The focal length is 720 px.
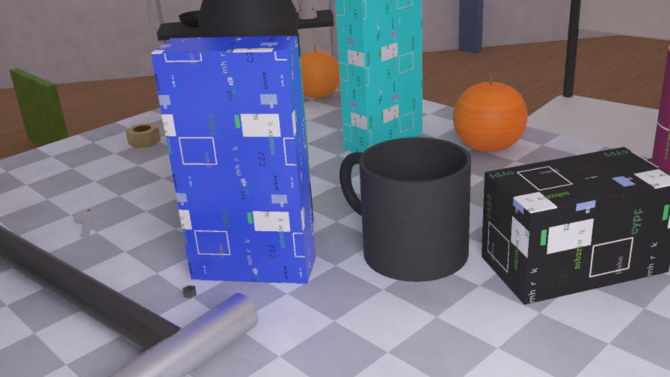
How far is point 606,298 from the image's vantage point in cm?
50.9

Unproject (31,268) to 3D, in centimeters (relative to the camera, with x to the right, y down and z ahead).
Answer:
(-23.4, 6.2, 55.4)

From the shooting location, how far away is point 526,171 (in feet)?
1.732

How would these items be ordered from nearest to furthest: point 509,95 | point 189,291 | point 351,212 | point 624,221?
point 624,221, point 189,291, point 351,212, point 509,95

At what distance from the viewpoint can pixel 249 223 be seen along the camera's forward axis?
0.530 metres

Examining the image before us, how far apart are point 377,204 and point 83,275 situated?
224mm

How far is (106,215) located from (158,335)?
0.781 ft

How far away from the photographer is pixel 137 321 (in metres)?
0.478

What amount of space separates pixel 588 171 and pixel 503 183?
6.5 cm

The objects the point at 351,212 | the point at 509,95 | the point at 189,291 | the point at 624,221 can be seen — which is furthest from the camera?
the point at 509,95

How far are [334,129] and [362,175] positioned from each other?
11.82 inches

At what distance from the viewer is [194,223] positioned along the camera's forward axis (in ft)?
1.762

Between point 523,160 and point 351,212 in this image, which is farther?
point 523,160

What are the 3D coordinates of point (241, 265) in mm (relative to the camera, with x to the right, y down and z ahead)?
(-71, 59, 548)

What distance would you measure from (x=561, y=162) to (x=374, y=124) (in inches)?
9.63

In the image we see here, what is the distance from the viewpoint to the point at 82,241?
627 millimetres

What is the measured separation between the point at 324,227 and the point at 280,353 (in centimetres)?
16.8

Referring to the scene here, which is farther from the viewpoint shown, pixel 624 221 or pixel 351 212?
pixel 351 212

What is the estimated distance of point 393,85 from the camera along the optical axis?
74.4 cm

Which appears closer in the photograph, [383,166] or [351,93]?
[383,166]

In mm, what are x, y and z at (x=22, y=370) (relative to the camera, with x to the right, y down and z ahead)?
(-207, 121, 477)

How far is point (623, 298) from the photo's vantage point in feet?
1.666

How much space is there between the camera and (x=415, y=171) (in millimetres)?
590
